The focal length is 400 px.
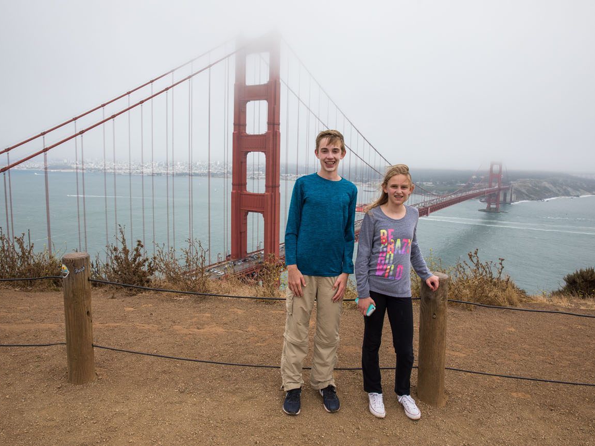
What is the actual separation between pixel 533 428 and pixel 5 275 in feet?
19.4

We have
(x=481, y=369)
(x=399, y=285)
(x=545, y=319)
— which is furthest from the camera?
(x=545, y=319)

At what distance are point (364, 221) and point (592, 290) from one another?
6.40m

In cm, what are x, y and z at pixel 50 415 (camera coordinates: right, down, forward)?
(-132, 103, 217)

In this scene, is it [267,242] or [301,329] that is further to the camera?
[267,242]

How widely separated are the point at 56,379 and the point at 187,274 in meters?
2.71

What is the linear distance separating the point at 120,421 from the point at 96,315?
2.11 meters

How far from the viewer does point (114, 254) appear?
572 centimetres

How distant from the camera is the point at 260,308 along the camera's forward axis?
429cm

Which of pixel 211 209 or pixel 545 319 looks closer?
pixel 545 319

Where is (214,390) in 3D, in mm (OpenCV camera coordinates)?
(-500, 1018, 2440)

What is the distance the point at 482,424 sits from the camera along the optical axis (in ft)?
7.11

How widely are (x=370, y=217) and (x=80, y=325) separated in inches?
70.6

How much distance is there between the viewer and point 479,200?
6027 cm

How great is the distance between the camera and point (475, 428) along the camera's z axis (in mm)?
2123

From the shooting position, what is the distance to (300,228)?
207 centimetres

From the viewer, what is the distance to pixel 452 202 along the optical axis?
1099 inches

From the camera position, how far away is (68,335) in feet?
7.87

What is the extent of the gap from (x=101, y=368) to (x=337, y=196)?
1994 mm

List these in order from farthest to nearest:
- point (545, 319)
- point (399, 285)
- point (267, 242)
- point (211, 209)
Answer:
1. point (211, 209)
2. point (267, 242)
3. point (545, 319)
4. point (399, 285)

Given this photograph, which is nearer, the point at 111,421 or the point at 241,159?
the point at 111,421

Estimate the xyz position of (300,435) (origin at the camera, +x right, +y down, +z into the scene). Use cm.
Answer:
(2, 106, 200)

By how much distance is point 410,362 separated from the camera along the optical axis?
218 cm
